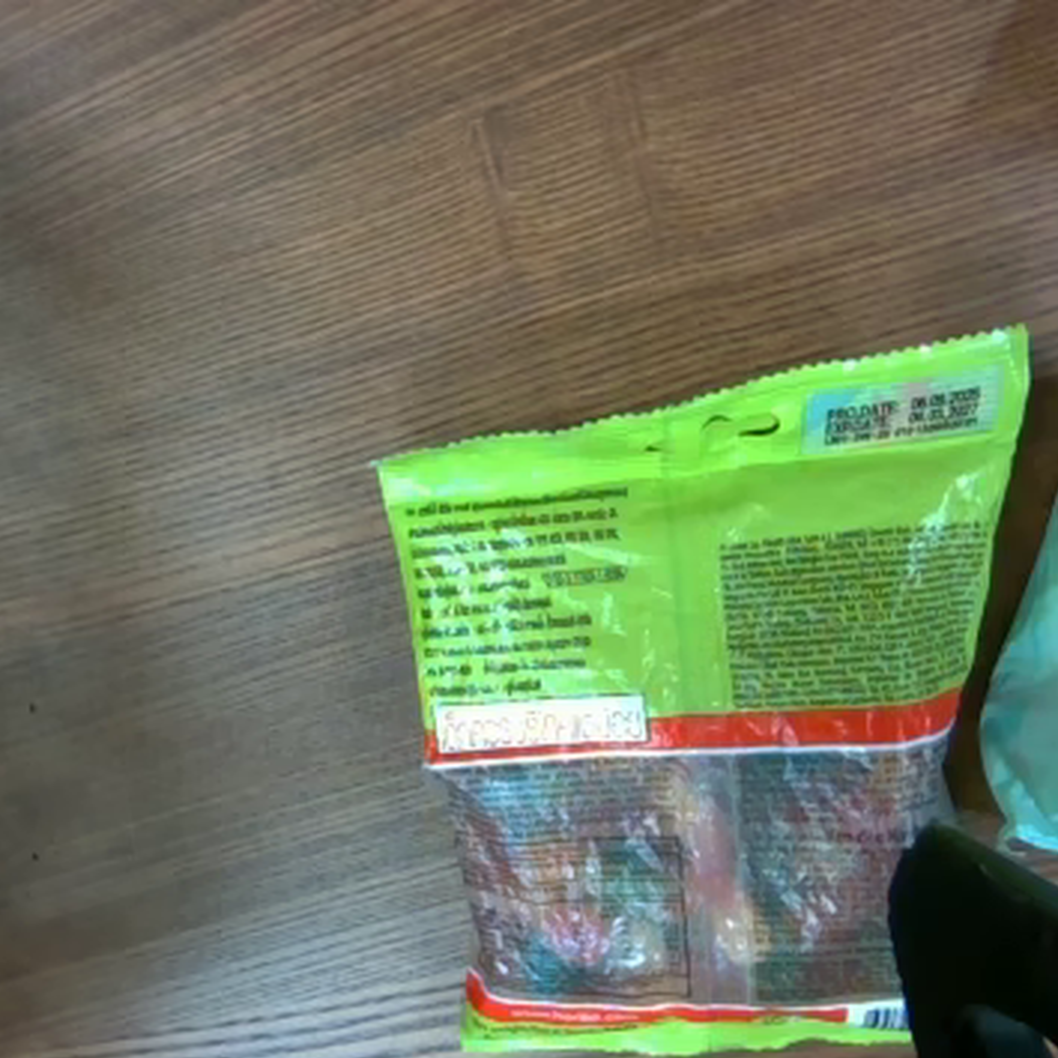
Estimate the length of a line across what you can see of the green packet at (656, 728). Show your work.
Actual size ≈ 12.2 cm
Edges: (429, 762), (961, 683)
Size in the image = √((961 − 429)² + (762 − 683)²) = 538 px
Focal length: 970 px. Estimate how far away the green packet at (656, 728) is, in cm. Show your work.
Depth = focal length × actual size ÷ size in the image = 970 × 12.2 ÷ 538 = 22.0 cm
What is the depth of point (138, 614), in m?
0.267
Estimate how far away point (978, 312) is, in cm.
23.0
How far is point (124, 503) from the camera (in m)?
0.264
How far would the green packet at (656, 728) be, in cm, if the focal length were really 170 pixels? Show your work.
Depth = focal length × actual size ÷ size in the image = 170 × 12.2 ÷ 538 = 3.9 cm
